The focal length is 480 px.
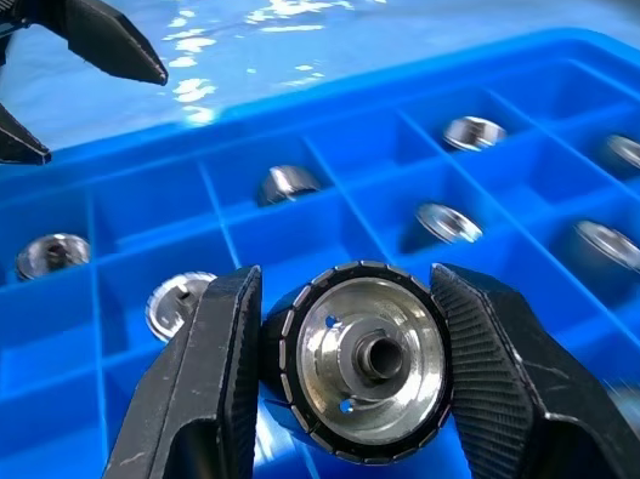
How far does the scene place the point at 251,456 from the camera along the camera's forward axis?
7.2 cm

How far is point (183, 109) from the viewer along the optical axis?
343 millimetres

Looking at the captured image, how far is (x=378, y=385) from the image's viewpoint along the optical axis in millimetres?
81

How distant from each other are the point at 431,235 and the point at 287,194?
65 millimetres

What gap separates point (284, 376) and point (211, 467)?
2.2 centimetres

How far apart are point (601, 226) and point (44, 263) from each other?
234 millimetres

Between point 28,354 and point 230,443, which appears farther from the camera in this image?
point 28,354

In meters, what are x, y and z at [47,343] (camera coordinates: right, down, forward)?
(-0.113, 0.043, 0.189)

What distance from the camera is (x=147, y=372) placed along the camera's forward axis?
6.5cm

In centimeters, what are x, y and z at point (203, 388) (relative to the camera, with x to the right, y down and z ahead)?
(-1.5, 1.9, 6.1)

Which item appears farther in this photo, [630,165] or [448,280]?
[630,165]

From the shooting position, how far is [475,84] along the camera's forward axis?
248mm

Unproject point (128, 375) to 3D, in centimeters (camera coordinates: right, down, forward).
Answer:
(-6.5, 4.6, 15.8)

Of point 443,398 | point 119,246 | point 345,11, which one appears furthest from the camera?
point 345,11

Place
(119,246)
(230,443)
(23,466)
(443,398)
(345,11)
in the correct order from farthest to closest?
(345,11), (119,246), (23,466), (443,398), (230,443)

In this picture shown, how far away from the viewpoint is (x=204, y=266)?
0.662ft

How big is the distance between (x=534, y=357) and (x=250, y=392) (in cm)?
4.1

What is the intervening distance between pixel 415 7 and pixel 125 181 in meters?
0.363

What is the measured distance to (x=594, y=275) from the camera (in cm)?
19.3

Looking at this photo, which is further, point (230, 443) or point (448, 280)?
point (448, 280)

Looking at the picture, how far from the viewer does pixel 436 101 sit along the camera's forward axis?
0.248 metres

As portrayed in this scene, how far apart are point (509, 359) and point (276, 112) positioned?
182 mm

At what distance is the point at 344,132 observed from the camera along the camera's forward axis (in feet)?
0.790
